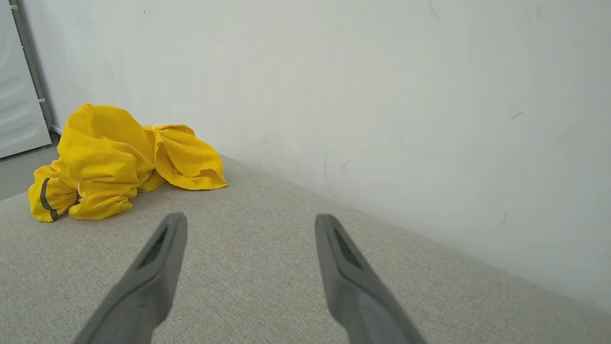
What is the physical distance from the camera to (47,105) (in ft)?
4.62

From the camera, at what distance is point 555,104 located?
379 millimetres

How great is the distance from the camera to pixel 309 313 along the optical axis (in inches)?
10.32

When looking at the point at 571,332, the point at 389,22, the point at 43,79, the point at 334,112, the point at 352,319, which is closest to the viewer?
the point at 352,319

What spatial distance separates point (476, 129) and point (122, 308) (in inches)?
17.29

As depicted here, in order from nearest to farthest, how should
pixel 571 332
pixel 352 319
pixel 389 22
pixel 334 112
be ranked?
pixel 352 319, pixel 571 332, pixel 389 22, pixel 334 112

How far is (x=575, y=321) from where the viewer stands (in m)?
0.30

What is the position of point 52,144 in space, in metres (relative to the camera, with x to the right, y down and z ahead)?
(-1.162, -0.129, 1.394)

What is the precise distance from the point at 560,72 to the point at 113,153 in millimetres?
463

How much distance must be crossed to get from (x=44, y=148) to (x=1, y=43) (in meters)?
0.46

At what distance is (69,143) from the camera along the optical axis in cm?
33.6

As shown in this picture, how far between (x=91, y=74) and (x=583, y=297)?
4.160ft

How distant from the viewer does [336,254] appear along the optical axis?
0.09 metres

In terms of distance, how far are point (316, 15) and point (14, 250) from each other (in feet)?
1.57

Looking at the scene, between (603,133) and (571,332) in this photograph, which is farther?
(603,133)

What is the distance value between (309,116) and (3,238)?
17.64 inches

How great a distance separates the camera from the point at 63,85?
1219 mm

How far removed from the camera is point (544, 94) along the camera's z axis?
38.1cm

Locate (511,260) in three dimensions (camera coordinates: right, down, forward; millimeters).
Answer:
(256, 112, 462)

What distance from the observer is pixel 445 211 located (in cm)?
49.0

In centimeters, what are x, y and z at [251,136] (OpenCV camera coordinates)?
(-11.0, -7.1, 67.4)

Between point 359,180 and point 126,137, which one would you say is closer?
point 126,137
